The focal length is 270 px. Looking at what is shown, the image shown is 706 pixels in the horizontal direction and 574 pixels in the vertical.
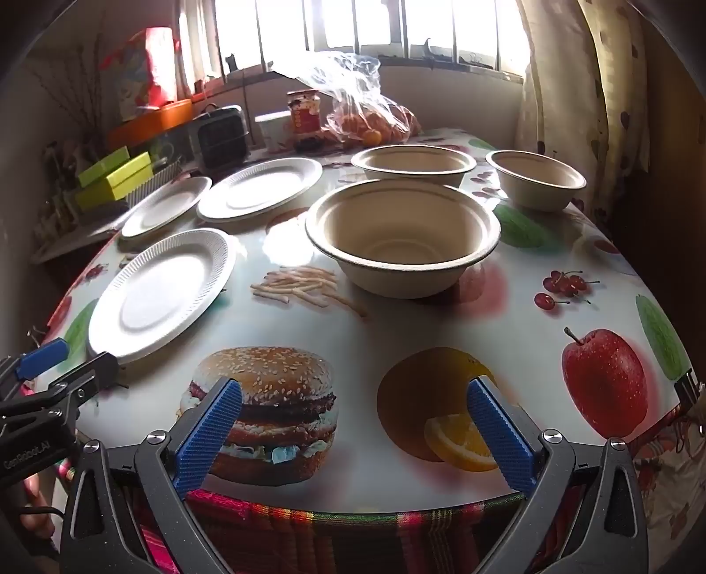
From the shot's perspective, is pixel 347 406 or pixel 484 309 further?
pixel 484 309

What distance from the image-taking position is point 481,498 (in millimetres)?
87

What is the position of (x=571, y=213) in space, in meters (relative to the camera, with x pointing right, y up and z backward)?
(0.281, 0.112, -0.252)

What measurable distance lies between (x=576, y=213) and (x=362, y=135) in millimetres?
411

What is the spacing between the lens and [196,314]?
16.8 centimetres

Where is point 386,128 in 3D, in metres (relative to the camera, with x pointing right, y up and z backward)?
(0.067, 0.340, -0.458)

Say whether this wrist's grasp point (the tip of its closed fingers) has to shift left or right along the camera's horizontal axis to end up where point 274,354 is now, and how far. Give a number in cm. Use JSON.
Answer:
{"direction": "left", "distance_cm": 4.7}

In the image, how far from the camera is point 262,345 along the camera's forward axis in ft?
0.529

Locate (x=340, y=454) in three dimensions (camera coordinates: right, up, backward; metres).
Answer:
(-0.005, -0.071, -0.111)

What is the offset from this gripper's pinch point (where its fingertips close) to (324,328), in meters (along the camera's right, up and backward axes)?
(-0.018, 0.019, -0.038)

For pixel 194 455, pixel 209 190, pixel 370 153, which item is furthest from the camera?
pixel 209 190

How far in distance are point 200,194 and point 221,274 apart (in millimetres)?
231

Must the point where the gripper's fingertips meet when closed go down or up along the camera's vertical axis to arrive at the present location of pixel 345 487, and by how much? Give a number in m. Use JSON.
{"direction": "down", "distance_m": 0.046}

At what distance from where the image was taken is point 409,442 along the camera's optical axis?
0.370 feet

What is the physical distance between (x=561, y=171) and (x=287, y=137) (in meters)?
0.522

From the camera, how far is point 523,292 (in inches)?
6.89

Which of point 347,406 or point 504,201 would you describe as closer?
point 347,406

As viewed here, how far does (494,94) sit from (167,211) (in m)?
0.877

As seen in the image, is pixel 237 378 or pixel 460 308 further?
pixel 460 308

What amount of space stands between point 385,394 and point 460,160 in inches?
10.36

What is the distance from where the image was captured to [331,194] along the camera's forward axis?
0.671 feet

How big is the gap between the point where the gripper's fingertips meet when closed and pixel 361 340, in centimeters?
3.3

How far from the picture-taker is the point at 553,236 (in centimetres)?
22.2

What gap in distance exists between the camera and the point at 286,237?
0.248 meters

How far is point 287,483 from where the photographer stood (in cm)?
10.1

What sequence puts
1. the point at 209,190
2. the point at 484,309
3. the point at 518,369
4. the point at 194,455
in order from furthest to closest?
1. the point at 209,190
2. the point at 484,309
3. the point at 518,369
4. the point at 194,455
